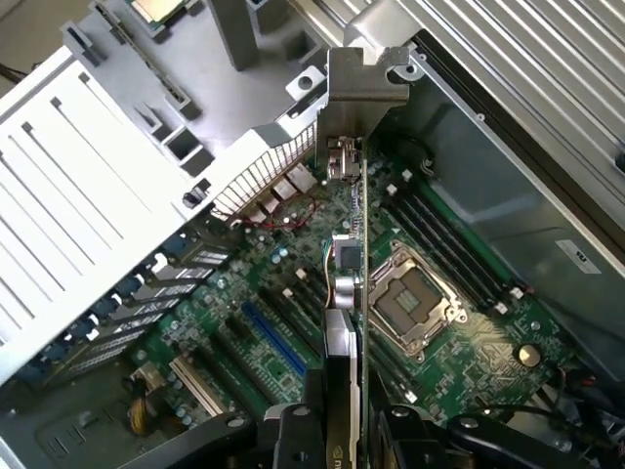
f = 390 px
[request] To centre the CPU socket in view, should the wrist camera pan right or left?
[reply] right
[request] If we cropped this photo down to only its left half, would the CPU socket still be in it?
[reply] no
